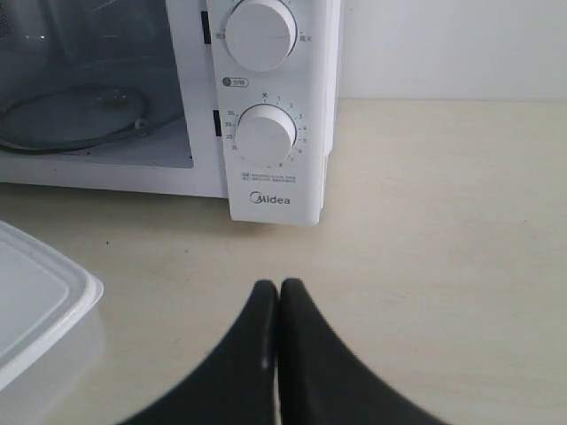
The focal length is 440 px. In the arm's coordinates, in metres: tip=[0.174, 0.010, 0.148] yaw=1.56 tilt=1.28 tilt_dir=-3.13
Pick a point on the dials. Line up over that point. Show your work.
Dials: at (267, 133)
Going straight down, the gripper lands: below the picture
Error right in the picture ≈ -0.013 m
Error up in the picture ≈ 0.205 m
Picture right, in the arm's axes = (cos(yaw), sin(yaw)) = (cos(1.56), sin(1.56)) = (0.011, 1.000)
Picture up, in the arm's axes = (-sin(yaw), cos(yaw)) = (-1.000, 0.011)
Move = error right · picture right + error up · picture up = -0.013 · (0.011, 1.000) + 0.205 · (-1.000, 0.011) = (-0.205, -0.011) m
New position = tip + move = (0.174, 0.010) + (-0.205, -0.011) = (-0.031, -0.001) m
Distance to move = √((-0.205)² + (-0.011)²) = 0.205 m
Already lined up (within 0.02 m)? 0.205 ≥ 0.02, so no
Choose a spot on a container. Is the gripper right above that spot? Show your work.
Container: at (35, 310)
Going straight down, the gripper lands: below the picture
Error right in the picture ≈ -0.159 m
Error up in the picture ≈ 0.100 m
Picture right, in the arm's axes = (cos(yaw), sin(yaw)) = (cos(1.56), sin(1.56)) = (0.011, 1.000)
Picture up, in the arm's axes = (-sin(yaw), cos(yaw)) = (-1.000, 0.011)
Move = error right · picture right + error up · picture up = -0.159 · (0.011, 1.000) + 0.100 · (-1.000, 0.011) = (-0.102, -0.158) m
New position = tip + move = (0.174, 0.010) + (-0.102, -0.158) = (0.072, -0.148) m
Distance to move = √((-0.102)² + (-0.158)²) = 0.188 m
Lined up (within 0.02 m)? 0.188 ≥ 0.02, so no
